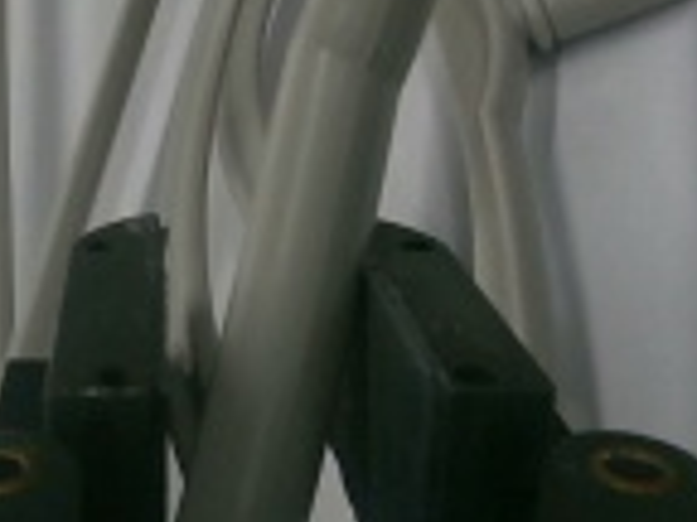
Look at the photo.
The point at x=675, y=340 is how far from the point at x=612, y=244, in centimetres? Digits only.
1.7
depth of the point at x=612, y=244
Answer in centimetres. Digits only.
16.0
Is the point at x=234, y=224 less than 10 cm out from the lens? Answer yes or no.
no
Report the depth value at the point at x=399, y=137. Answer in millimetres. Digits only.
183
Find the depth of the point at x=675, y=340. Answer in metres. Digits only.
0.151
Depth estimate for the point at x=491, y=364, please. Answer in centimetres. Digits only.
8.0
